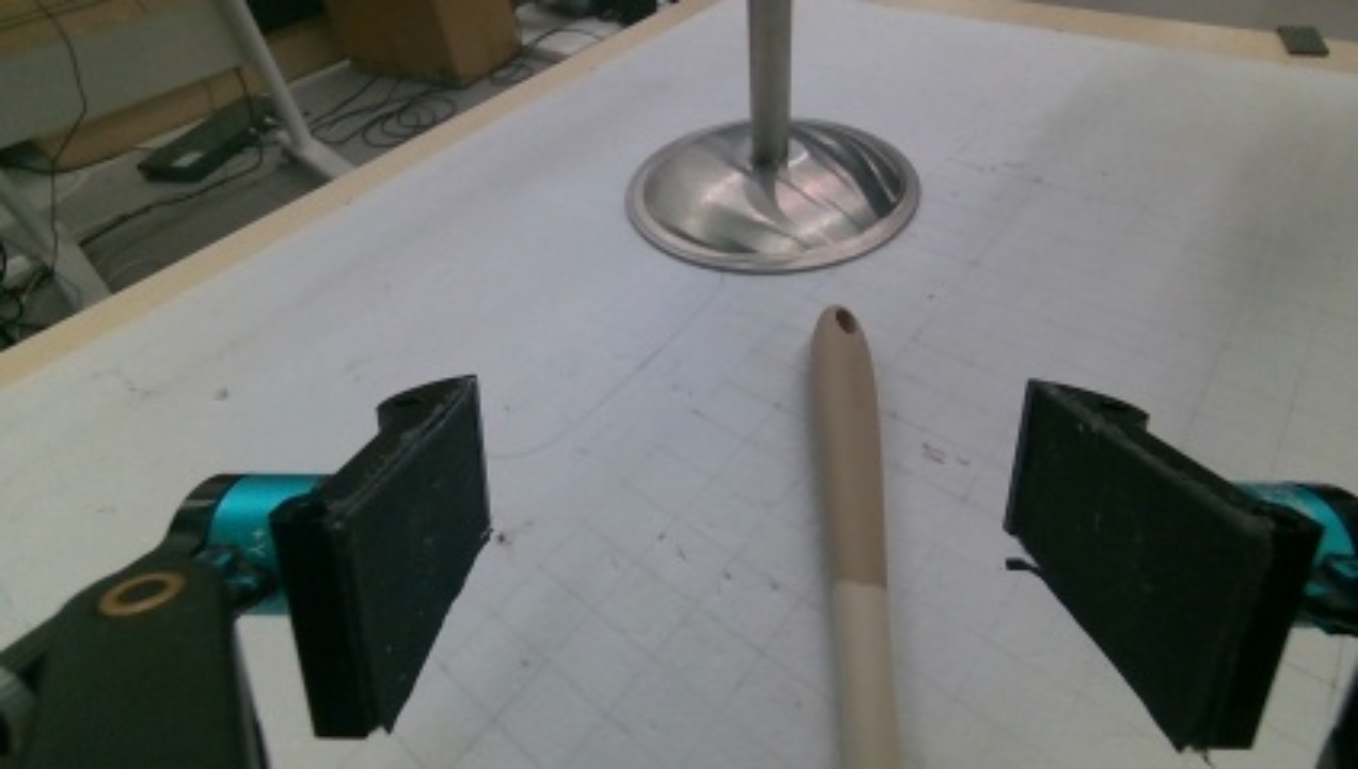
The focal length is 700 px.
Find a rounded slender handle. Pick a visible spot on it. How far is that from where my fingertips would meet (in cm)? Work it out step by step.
Where the fingertips would meet: at (742, 423), depth ≈ 11.2 cm
Rounded slender handle: at (840, 360), depth ≈ 24.8 cm
Ahead = object depth - fingertip depth = 24.8 - 11.2 = 13.6 cm
Right of the fingertips ≈ 4.8 cm
Down from the fingertips ≈ -1.4 cm
Total distance = sqrt(ahead^2 + right^2 + down^2) = sqrt(13.6^2 + 4.8^2 + (-1.4)^2) = 14.5 cm
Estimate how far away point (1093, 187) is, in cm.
33.9
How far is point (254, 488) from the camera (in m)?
0.077
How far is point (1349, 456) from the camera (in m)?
0.219
